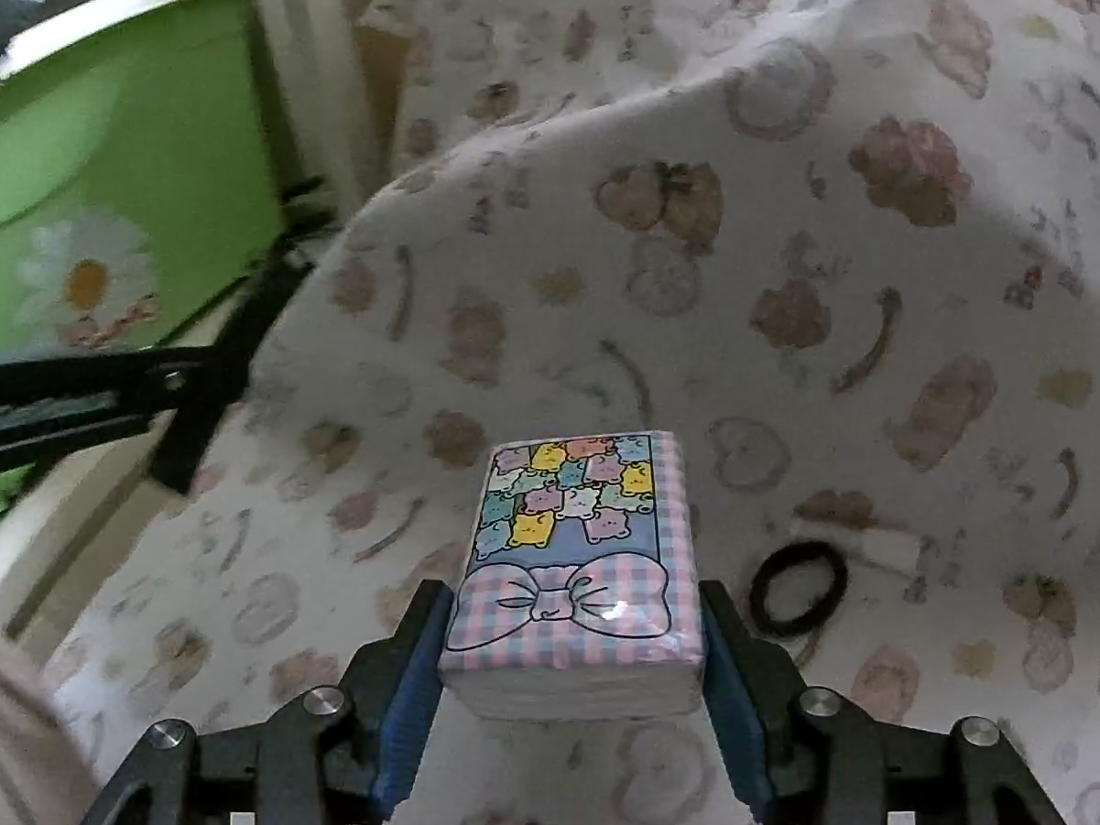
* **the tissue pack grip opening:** 0.048 meters
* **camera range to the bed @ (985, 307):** 0.122 meters
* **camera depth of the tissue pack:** 0.112 meters
